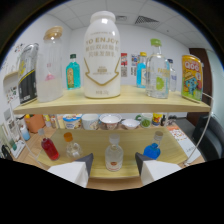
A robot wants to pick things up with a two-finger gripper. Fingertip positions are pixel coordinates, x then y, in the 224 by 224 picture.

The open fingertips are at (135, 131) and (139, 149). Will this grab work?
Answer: No

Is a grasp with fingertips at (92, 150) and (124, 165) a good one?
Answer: No

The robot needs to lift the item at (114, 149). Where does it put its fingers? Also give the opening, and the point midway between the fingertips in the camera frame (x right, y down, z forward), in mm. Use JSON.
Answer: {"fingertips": [[102, 150], [125, 150]], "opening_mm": 43, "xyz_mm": [4, 71, 155]}

